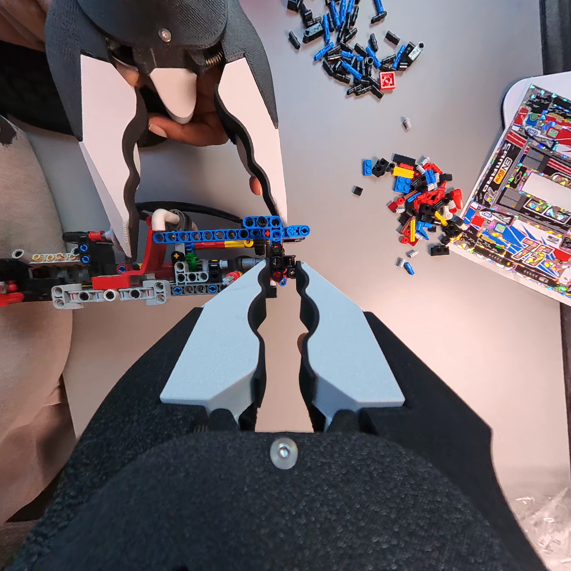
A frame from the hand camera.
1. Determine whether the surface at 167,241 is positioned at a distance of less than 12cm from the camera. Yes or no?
No.
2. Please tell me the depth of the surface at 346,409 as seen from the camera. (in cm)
6.1cm.
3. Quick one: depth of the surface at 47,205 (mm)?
249mm.
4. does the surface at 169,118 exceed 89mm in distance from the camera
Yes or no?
Yes.
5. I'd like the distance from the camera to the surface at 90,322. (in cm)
26.3cm.
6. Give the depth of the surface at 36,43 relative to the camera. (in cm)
21.1cm.
